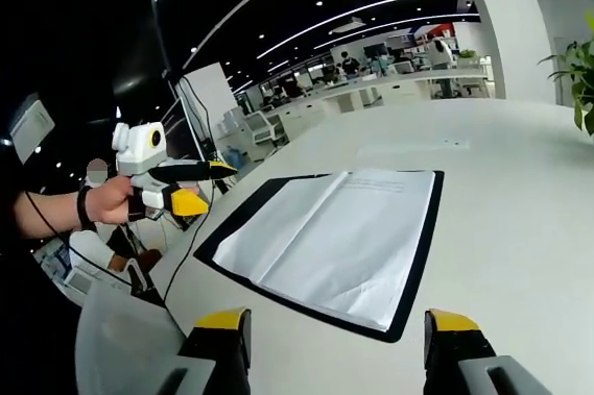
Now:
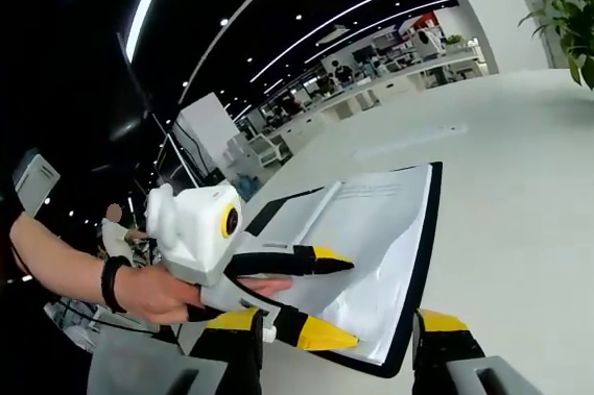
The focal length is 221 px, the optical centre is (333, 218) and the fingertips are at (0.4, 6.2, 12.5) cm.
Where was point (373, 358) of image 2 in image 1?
[377, 325]
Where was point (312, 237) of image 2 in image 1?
[320, 218]
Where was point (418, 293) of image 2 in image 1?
[416, 280]
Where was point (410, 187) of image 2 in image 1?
[415, 188]
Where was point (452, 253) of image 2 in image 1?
[446, 252]
